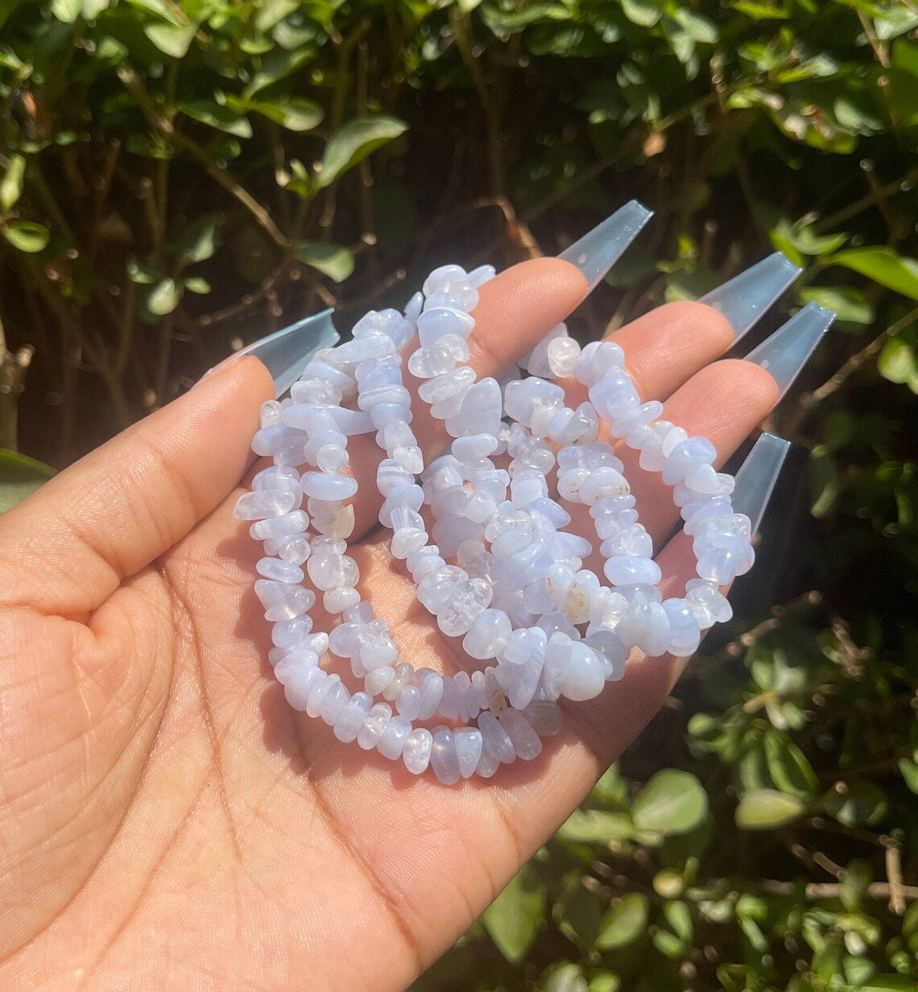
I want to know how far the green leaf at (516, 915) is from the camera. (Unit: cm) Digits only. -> 27.5
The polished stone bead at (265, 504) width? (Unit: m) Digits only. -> 0.005
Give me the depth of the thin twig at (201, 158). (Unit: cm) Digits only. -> 28.4
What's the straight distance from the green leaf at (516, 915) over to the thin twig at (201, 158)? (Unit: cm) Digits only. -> 16.9
